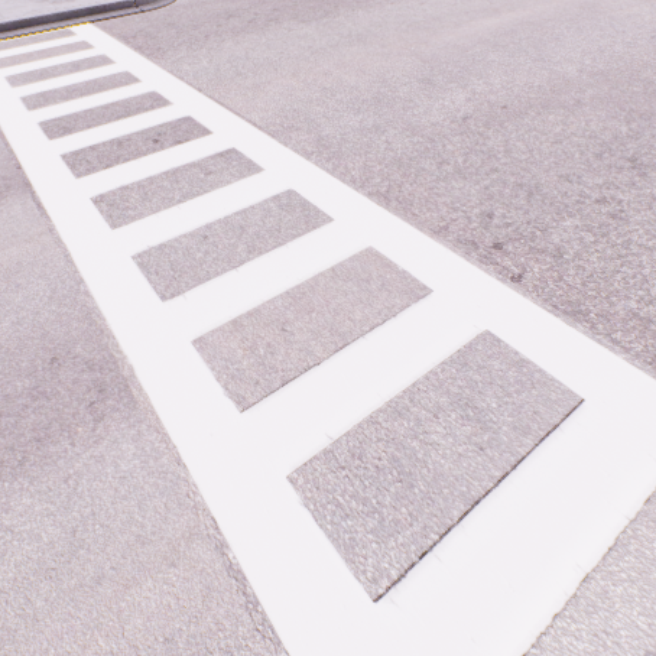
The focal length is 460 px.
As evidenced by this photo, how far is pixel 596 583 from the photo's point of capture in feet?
8.13

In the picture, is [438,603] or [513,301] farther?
[513,301]

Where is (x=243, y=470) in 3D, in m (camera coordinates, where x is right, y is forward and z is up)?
(-0.52, 3.00, -0.87)

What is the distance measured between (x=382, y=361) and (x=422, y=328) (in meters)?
0.47

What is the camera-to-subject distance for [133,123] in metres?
6.65

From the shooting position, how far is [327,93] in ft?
23.1

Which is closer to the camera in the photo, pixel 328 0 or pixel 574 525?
pixel 574 525

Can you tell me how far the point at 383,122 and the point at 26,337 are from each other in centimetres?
500

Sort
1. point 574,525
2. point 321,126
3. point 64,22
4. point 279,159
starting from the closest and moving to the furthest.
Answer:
1. point 574,525
2. point 279,159
3. point 321,126
4. point 64,22

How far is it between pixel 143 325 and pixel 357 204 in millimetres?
2482

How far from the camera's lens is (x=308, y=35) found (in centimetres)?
927

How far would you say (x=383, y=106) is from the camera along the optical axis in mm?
6595

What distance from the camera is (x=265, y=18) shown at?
34.2 feet

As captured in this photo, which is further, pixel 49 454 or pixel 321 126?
pixel 321 126

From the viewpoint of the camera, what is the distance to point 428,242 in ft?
14.4

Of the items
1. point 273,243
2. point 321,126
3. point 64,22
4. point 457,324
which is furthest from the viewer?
point 64,22

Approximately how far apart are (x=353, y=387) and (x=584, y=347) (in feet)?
5.79

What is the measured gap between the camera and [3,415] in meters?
3.38

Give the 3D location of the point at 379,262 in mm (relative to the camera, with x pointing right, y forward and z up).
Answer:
(479, 4233, 628)

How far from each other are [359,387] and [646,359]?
2.10 meters

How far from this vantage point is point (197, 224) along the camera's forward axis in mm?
4806

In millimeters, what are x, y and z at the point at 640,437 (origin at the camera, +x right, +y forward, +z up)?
(1980, 2964, -673)

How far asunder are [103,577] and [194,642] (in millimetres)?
626
